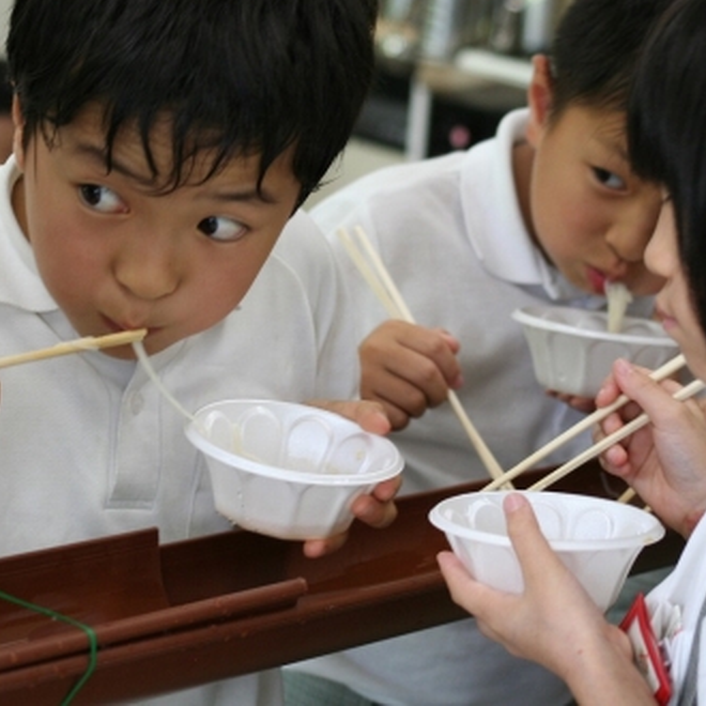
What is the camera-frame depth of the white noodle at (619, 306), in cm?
155.5
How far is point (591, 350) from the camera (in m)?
1.44
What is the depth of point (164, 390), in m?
1.20
